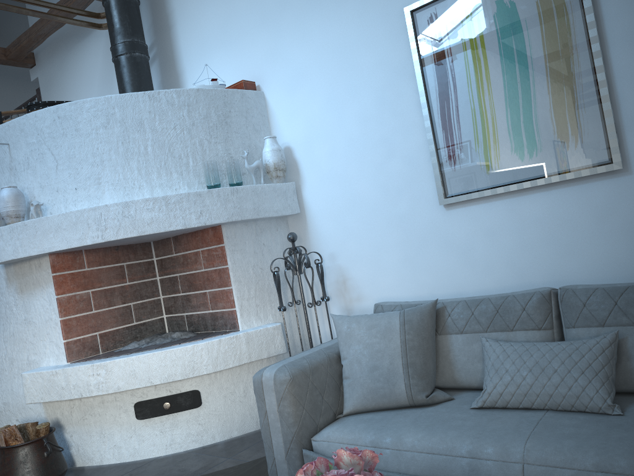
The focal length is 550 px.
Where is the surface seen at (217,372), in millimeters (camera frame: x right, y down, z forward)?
(-647, 867, 3550)

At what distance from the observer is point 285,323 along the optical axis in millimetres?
3851

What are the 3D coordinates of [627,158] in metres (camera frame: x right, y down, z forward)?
(1.49, -0.38, 2.64)

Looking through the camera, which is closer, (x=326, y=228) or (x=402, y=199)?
(x=402, y=199)

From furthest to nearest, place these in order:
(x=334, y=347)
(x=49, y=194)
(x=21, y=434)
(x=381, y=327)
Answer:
(x=49, y=194) > (x=21, y=434) > (x=334, y=347) > (x=381, y=327)

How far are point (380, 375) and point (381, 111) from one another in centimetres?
173

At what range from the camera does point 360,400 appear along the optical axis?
2467 millimetres

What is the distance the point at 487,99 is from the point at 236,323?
2.07 m

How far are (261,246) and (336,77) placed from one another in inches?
49.1

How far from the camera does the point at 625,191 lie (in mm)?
2659

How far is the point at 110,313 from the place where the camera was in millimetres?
3771

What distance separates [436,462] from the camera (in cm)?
203

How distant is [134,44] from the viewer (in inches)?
168

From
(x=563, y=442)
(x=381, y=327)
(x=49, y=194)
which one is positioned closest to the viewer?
(x=563, y=442)

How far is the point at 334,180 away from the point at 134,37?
2022 mm

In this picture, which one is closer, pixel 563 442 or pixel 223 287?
pixel 563 442

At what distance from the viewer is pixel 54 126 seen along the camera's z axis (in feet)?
11.6

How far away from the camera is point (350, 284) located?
147 inches

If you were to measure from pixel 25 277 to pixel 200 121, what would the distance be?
61.7 inches

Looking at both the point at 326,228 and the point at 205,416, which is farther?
the point at 326,228

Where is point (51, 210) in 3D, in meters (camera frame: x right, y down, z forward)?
(-1.72, -0.18, 3.56)

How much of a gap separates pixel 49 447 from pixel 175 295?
1.26 metres

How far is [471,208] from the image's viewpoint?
315 centimetres
